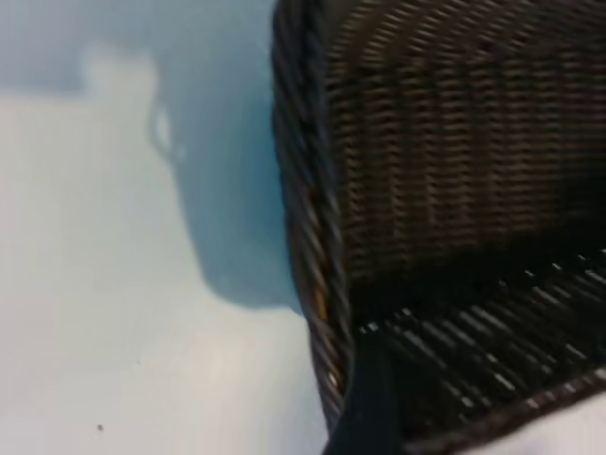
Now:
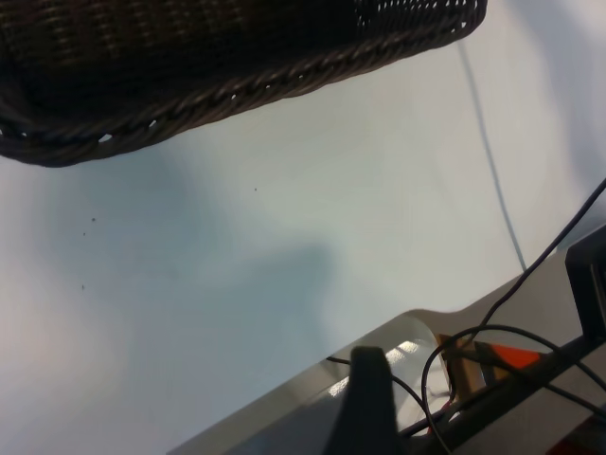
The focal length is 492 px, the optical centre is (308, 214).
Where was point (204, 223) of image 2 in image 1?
out of view
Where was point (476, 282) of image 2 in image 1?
out of view
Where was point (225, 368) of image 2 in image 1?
out of view
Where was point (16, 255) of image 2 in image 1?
out of view
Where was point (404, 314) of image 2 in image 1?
out of view
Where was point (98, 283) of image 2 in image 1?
out of view
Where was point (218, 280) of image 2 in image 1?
out of view
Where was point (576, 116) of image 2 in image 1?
out of view
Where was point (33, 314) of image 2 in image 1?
out of view
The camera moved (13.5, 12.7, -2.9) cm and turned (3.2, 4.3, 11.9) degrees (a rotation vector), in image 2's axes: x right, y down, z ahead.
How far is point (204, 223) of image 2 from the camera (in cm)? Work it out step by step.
Same point in image 1: out of view, so can't triangulate
Estimated depth ≈ 27.7 cm
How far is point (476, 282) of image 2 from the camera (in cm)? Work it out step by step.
Same point in image 1: out of view, so can't triangulate
Estimated depth ≈ 37.4 cm
